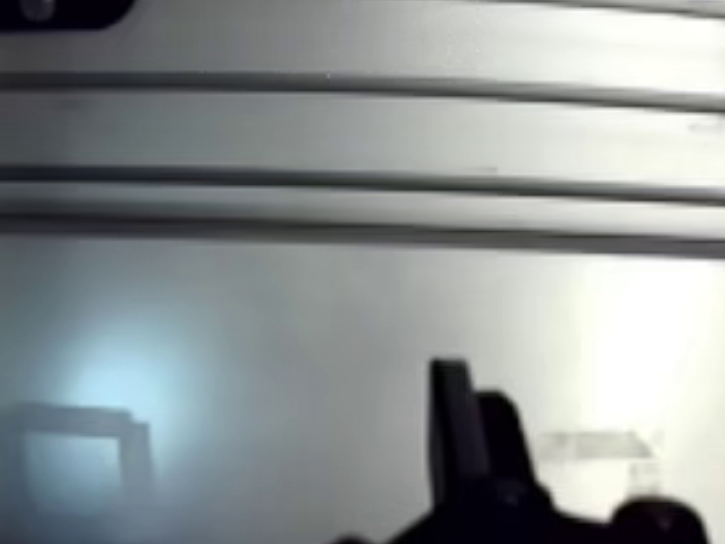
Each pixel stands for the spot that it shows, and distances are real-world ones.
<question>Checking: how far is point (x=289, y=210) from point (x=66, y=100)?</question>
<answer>approx. 13.0 cm</answer>
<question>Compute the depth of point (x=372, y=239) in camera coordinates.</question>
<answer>approx. 51.9 cm</answer>
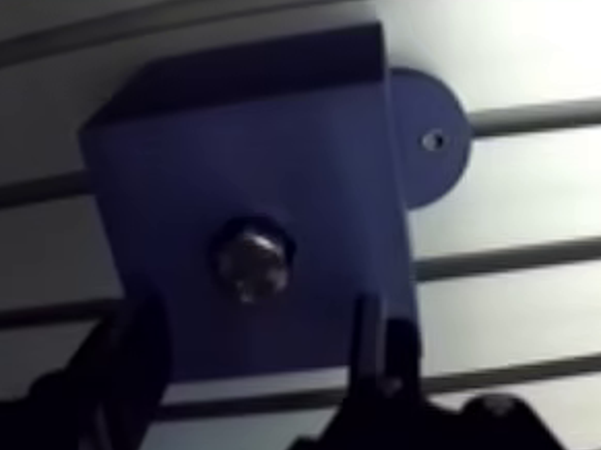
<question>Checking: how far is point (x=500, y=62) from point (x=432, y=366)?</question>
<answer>approx. 11.5 cm</answer>
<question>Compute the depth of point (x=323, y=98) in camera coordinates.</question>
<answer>approx. 17.6 cm</answer>
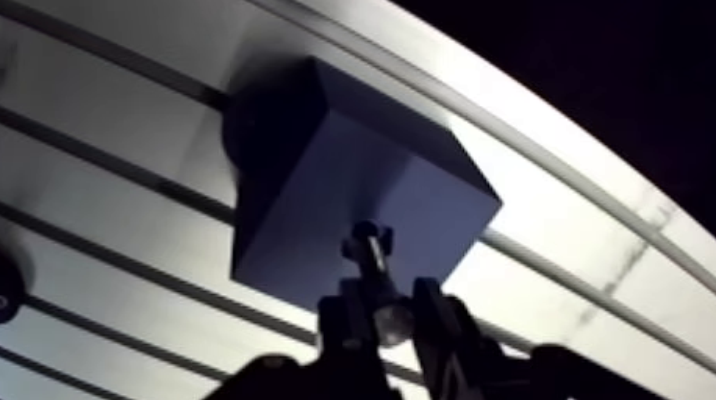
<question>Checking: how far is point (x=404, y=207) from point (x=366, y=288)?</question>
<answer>approx. 4.8 cm</answer>
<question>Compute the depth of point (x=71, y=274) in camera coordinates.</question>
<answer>approx. 28.6 cm</answer>
